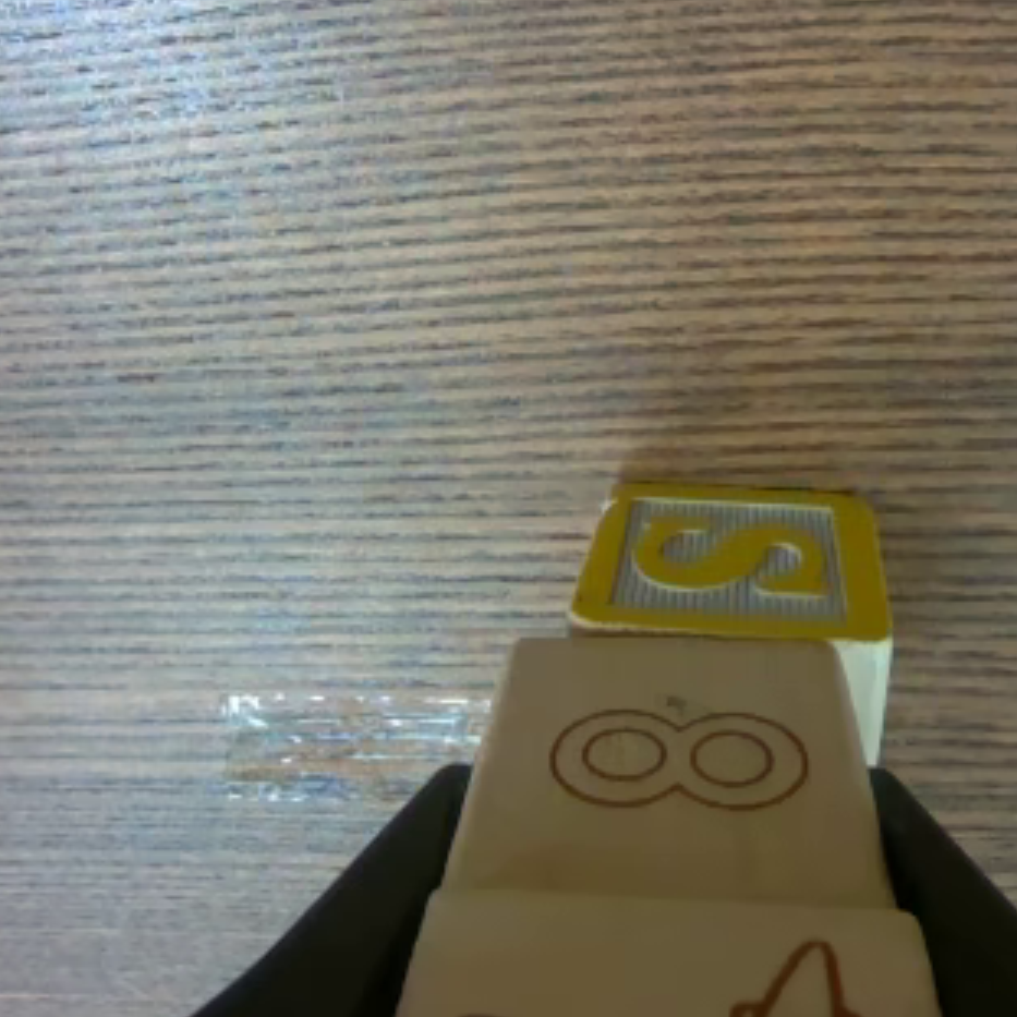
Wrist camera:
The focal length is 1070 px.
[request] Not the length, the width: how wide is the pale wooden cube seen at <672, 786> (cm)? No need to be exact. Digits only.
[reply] 3
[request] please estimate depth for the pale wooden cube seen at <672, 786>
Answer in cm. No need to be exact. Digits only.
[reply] 8
